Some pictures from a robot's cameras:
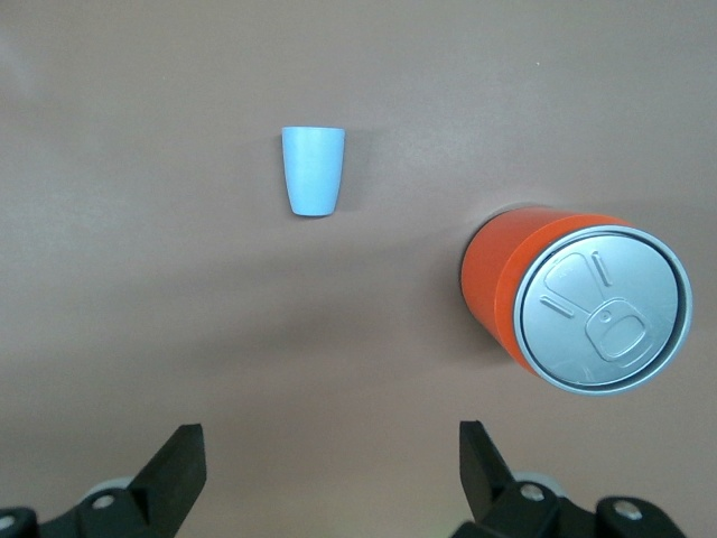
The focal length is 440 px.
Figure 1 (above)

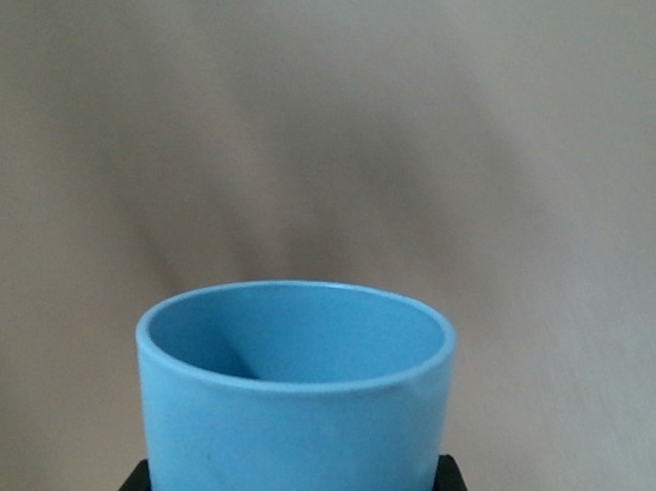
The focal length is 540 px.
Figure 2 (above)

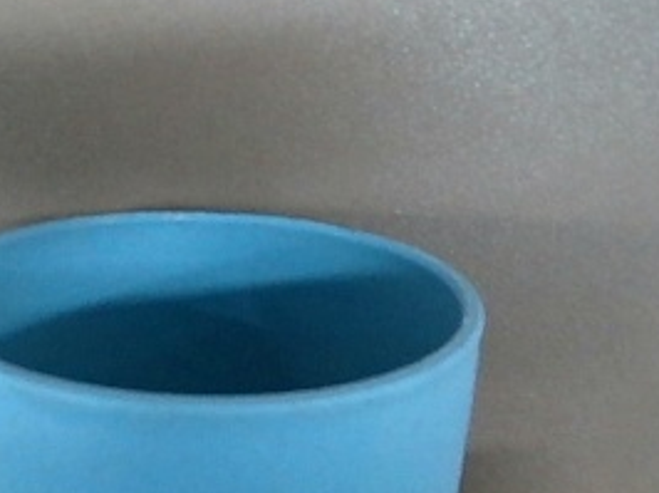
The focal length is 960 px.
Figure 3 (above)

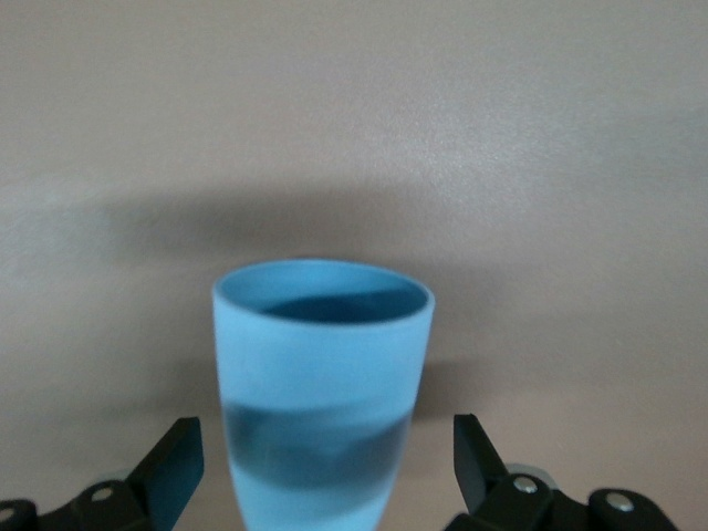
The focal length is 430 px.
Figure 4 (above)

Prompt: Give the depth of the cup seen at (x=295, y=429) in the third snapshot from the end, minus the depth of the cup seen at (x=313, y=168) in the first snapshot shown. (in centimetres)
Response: -42.5 cm

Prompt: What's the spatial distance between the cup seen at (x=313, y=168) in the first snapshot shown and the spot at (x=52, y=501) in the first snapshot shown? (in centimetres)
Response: 67.9 cm

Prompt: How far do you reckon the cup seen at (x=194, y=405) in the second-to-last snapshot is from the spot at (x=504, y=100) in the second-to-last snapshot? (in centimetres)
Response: 8.5 cm

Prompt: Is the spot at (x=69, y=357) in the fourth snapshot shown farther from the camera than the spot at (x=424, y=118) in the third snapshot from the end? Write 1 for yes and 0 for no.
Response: 0

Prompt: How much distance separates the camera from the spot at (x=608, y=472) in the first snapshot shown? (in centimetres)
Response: 65.0 cm

